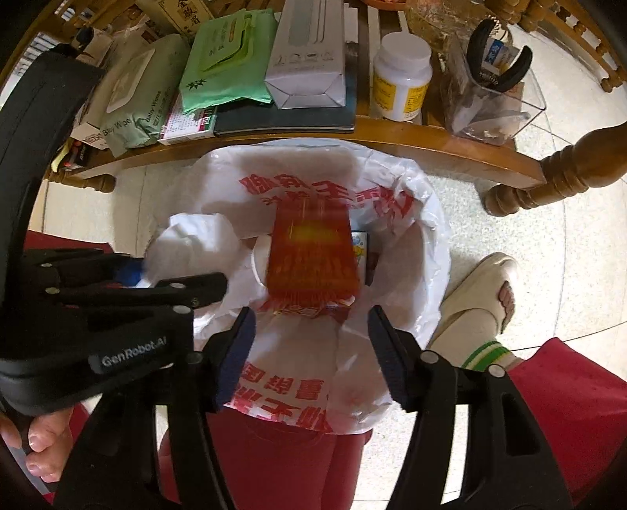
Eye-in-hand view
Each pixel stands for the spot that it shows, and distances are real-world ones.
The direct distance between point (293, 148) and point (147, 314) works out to fifteen centimetres.
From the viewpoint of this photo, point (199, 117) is twenty-two centimetres away.
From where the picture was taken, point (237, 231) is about twenty-seven centimetres away.
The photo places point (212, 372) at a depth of seven centimetres.
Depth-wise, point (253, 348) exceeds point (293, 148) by nine centimetres.
